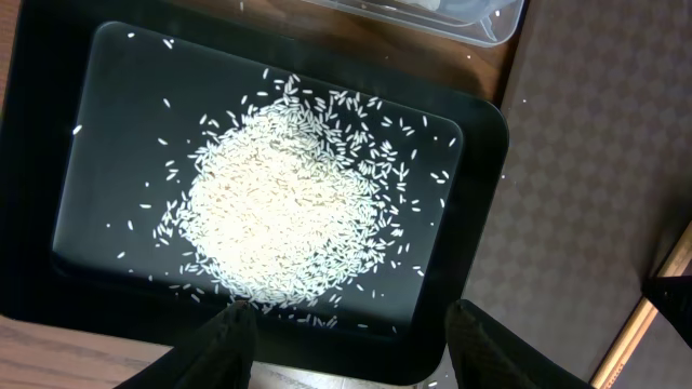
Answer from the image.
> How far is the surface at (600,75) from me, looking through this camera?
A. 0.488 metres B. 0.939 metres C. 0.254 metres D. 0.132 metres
C
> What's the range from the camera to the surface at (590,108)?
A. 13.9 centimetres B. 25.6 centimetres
B
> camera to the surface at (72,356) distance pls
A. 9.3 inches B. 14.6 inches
A
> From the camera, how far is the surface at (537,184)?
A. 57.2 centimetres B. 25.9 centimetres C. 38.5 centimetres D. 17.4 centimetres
B
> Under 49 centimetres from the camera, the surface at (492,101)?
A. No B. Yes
B
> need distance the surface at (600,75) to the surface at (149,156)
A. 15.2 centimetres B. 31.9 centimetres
B
